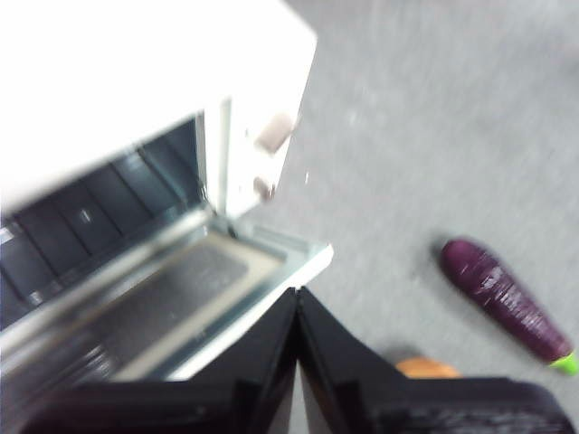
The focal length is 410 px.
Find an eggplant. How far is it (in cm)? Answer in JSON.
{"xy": [506, 301], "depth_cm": 39.3}
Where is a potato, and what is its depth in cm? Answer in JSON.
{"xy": [427, 367], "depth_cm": 33.6}
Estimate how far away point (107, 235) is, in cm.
34.0
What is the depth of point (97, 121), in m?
0.192
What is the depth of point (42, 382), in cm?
32.2
